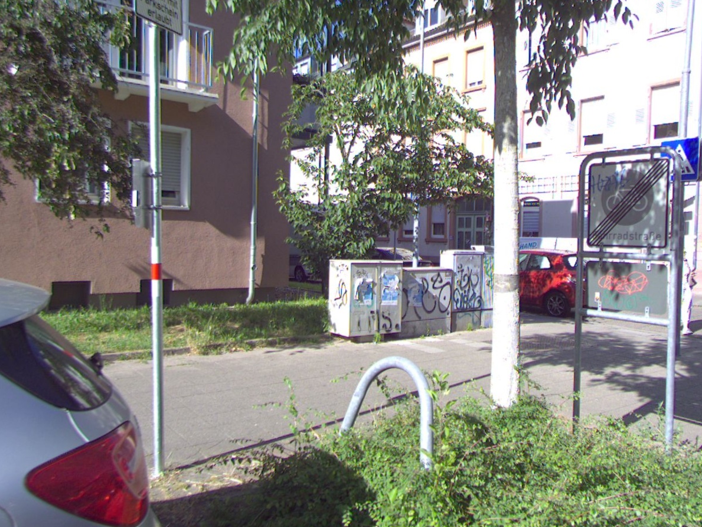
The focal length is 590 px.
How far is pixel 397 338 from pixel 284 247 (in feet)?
13.3

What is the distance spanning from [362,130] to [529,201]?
6466 millimetres

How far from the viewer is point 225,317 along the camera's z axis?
904cm

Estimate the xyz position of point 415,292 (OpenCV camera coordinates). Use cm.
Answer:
(99, 43, 899)

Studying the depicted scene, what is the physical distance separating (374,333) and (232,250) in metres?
3.96

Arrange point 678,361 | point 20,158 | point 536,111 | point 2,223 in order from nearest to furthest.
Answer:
point 536,111, point 20,158, point 678,361, point 2,223

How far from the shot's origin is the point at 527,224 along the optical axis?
137 inches

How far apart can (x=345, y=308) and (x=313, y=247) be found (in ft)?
6.86

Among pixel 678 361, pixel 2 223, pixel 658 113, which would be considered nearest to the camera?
pixel 678 361

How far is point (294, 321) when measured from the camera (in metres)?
9.03

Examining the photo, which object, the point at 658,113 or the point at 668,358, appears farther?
the point at 658,113

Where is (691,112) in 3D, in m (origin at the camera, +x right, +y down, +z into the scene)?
(11.50, -4.90, 19.41)

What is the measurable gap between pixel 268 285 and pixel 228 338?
4183mm

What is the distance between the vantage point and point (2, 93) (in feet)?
21.0

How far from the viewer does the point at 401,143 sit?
9859mm

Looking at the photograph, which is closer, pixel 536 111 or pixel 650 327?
pixel 536 111

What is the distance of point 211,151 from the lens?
10814 millimetres

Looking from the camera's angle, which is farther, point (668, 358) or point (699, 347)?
point (699, 347)

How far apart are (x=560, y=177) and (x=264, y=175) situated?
1590 cm

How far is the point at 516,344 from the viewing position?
848 cm

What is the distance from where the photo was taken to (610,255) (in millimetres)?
18932

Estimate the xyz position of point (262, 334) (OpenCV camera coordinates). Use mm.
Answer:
(-1206, 927, 8050)

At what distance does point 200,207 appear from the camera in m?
10.7
